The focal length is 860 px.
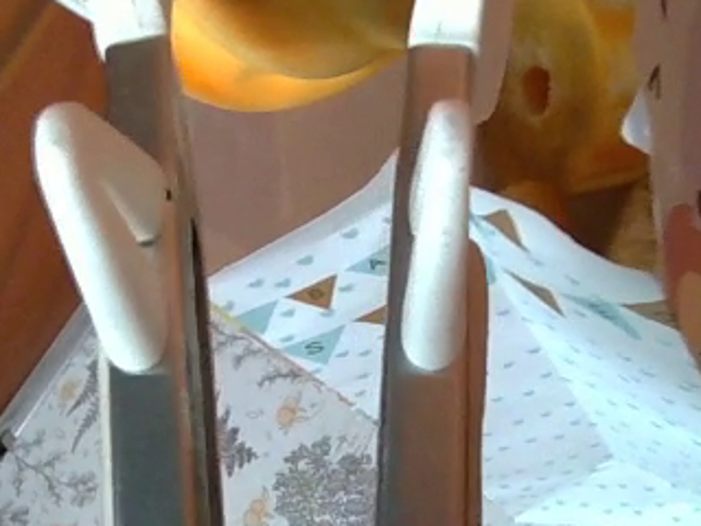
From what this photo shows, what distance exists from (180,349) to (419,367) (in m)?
0.02

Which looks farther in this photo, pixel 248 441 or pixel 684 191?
pixel 248 441

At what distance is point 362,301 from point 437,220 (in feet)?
0.39

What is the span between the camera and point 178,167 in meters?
0.09

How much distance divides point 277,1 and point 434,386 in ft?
0.23

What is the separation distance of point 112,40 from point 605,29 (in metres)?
0.26

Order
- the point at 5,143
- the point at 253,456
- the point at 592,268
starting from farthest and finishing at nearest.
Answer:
the point at 5,143
the point at 253,456
the point at 592,268

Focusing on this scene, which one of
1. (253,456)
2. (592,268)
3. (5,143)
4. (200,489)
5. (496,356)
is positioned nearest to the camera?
(200,489)

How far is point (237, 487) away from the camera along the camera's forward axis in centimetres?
46.5

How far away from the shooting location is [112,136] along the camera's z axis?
82 millimetres

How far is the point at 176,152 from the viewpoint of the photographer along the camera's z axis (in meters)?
0.09

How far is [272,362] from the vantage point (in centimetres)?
49.0

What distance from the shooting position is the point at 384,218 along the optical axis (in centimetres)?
17.7

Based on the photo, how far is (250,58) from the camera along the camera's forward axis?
136 mm

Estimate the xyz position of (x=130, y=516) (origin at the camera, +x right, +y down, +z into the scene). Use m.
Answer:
(-0.020, 0.023, 0.075)

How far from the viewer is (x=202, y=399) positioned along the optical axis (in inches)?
3.16

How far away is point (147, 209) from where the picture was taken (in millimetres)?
83

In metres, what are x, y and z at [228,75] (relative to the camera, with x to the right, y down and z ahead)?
(-0.020, -0.030, 0.139)

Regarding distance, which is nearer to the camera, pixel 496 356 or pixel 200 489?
pixel 200 489

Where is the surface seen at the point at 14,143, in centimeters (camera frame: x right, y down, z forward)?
(-22.0, -7.8, 55.3)

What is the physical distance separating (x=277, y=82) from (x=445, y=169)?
0.208 ft

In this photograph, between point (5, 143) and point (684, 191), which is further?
point (5, 143)

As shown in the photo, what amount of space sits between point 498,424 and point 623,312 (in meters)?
0.13
